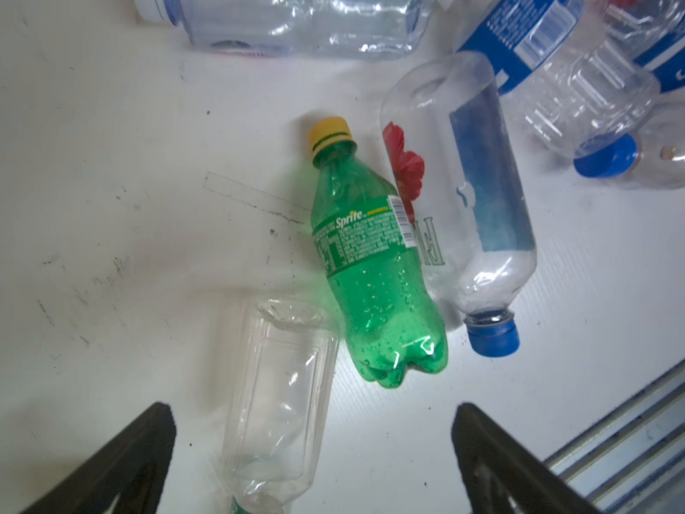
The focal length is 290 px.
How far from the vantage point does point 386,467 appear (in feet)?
0.759

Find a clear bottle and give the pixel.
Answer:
(278, 401)

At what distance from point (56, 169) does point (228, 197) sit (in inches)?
4.53

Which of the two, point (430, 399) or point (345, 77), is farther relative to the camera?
point (430, 399)

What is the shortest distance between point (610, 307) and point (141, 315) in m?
0.384

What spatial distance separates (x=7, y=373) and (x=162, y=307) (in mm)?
106

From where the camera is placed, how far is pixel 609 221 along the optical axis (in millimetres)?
272

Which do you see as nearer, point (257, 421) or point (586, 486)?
point (257, 421)

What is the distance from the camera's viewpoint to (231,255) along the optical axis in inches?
7.94

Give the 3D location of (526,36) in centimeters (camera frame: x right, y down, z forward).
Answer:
(11.2, -12.7, 18.9)

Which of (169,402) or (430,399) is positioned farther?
(430,399)

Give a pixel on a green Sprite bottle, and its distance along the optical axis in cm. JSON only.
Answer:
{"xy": [371, 267], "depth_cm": 16.3}

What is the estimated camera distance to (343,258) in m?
0.168

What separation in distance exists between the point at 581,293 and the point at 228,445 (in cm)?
31.2

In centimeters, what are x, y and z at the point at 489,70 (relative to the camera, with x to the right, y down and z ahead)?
(8.6, -10.4, 18.0)

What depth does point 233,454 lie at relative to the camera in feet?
0.671

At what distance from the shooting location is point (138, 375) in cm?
18.9

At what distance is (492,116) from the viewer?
179mm

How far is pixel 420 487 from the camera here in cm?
23.8
